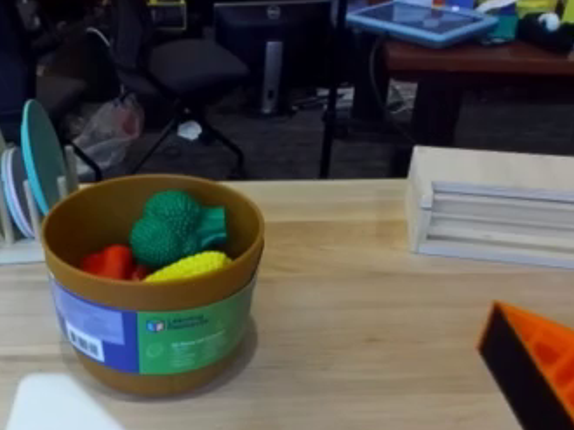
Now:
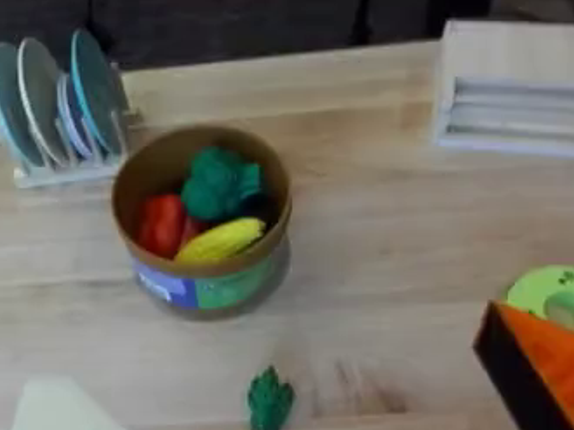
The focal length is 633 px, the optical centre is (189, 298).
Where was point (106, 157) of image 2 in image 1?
hidden
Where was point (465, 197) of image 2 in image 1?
[457, 296]
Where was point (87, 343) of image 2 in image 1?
out of view
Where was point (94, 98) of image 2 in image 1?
[42, 156]
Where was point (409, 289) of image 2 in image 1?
[407, 379]
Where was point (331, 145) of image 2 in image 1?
[301, 247]
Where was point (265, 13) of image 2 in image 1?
hidden
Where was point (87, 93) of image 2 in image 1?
[35, 148]
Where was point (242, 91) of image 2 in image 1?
hidden
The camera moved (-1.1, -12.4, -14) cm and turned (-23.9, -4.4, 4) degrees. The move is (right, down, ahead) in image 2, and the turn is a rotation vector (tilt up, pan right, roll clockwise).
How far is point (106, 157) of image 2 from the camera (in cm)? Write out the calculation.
In image 1: hidden, so can't triangulate
Depth ≈ 62.8 cm
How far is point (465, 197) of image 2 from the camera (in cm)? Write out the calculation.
In image 1: (457, 296)
Lens distortion: small
With the camera's turn undone = (457, 296) rotated by (23.9, 4.4, -4) degrees = (538, -15)
Shift in y = -15 - 197 = -212 px
Pixels from centre = -15 - 298 = -313 px
Depth = (focal length * move down - pixels from centre * move ahead) / shift = (633 * (-12.4) - (-313) * (-14)) / (-212) = (-7849.2 - 4382) / (-212) = -12231.2 / (-212) = 57.7 cm
